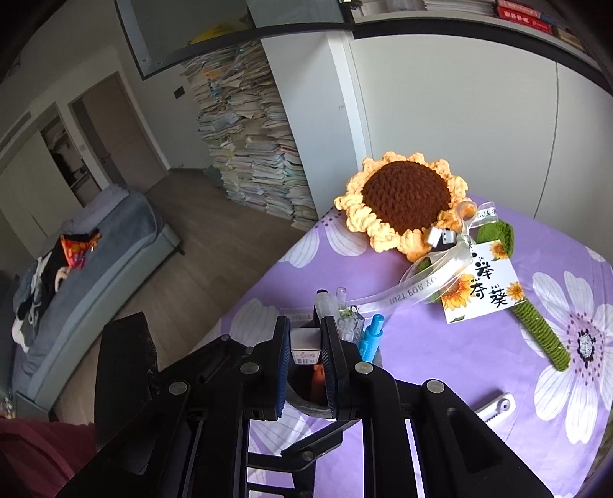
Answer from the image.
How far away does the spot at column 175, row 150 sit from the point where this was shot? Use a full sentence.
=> From the viewpoint of this photo, the spot at column 175, row 150 is 253.0 cm away.
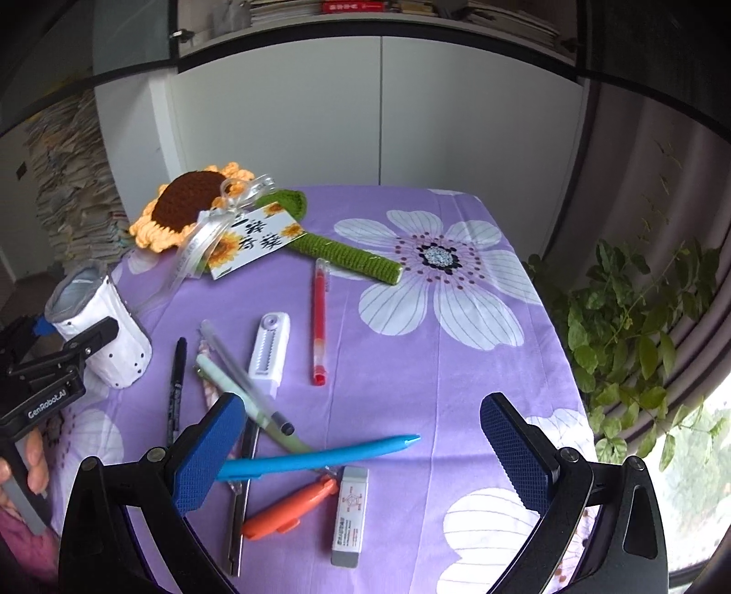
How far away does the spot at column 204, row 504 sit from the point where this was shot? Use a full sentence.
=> From the viewpoint of this photo, the spot at column 204, row 504 is 13.0 cm away.
